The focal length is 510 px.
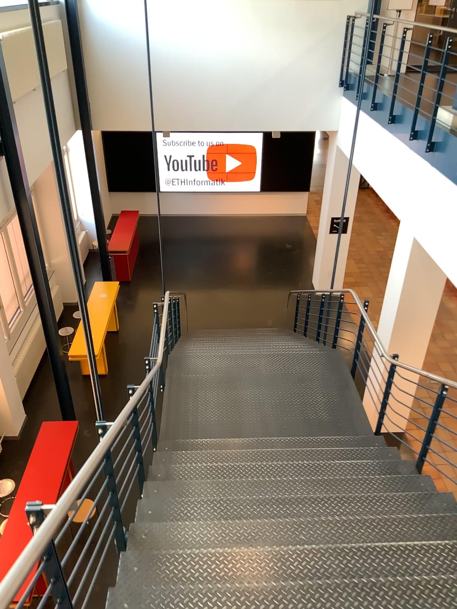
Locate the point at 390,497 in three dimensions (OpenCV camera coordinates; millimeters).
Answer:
(1122, 1374, 3488)

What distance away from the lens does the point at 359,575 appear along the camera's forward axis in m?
2.53

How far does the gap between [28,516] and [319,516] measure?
7.10 ft

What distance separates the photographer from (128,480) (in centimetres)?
331

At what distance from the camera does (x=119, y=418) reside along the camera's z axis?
2.49m

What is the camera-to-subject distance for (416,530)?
9.84ft

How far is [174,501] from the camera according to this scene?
3.38 metres

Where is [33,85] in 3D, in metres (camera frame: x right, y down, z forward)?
(-0.71, -0.77, 1.84)

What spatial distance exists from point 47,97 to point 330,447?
370 centimetres

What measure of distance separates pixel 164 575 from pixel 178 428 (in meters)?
2.40

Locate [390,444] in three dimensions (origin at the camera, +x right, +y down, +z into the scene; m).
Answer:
(1.49, 1.35, 4.64)

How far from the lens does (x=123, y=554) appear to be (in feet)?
8.91

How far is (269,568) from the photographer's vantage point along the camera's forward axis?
259 cm

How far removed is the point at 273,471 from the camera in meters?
3.94

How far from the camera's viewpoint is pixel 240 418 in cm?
497
